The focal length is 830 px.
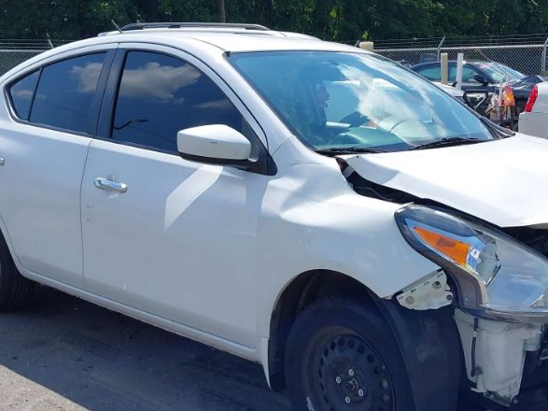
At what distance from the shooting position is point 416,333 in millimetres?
3021

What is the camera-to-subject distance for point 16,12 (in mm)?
40484

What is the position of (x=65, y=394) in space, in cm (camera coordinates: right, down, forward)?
(-106, 96, 430)

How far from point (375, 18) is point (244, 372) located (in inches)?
1638

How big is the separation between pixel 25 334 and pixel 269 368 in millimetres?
2187

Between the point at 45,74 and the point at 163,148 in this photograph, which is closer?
the point at 163,148

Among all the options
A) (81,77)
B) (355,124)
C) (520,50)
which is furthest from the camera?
(520,50)

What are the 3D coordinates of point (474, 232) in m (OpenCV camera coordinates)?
(0.74, 0.10, 3.02)

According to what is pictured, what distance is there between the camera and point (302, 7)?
139 feet

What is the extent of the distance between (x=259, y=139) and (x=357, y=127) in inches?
19.8

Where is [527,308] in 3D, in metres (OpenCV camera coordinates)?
(0.91, 0.37, 2.91)

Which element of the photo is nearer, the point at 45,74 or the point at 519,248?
the point at 519,248

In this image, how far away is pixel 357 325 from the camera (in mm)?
3170

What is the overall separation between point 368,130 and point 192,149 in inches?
33.6

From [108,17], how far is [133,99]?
3477cm

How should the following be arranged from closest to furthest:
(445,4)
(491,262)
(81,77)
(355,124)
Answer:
(491,262)
(355,124)
(81,77)
(445,4)

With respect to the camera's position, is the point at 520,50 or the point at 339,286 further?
the point at 520,50

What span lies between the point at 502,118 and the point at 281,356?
1267cm

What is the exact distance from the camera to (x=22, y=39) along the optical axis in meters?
39.5

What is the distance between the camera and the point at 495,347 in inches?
118

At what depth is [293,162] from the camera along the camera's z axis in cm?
353

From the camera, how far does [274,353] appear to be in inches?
141

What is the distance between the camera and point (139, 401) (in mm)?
4180
